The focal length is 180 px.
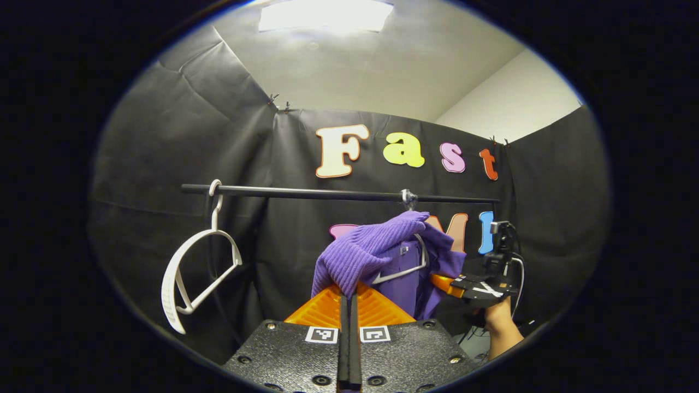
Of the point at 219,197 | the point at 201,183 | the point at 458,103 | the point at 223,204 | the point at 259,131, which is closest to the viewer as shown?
the point at 219,197

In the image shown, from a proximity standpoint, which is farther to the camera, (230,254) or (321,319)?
(230,254)

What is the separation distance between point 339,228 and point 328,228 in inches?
1.91

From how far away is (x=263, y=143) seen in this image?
0.720 metres

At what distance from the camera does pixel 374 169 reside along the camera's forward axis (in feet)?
2.651

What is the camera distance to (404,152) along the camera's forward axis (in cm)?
85.1

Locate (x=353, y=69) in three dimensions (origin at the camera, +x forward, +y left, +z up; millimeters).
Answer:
(1448, -44, 1678)

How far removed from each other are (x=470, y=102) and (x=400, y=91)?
959 millimetres

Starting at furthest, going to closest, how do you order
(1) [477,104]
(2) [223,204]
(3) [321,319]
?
(1) [477,104] > (2) [223,204] > (3) [321,319]

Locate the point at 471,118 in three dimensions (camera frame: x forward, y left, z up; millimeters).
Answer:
(1519, -1497, 1119)

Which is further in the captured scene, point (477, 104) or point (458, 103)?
point (458, 103)

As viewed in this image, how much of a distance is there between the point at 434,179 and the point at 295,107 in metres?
0.997

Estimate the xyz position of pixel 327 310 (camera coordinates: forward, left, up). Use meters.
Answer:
(0.090, 0.014, -0.081)

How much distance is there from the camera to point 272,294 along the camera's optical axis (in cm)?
59.3

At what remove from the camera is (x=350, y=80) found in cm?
163.9

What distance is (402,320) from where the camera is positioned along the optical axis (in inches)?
2.92

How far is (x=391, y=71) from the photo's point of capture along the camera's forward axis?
1.453 m

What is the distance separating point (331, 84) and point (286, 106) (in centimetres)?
122.8

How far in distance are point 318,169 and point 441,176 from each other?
2.105ft

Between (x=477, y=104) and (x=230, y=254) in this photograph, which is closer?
(x=230, y=254)

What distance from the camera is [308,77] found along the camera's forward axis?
1.568 meters

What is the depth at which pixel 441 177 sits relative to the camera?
2.725 ft

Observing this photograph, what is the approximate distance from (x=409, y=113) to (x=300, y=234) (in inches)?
96.32
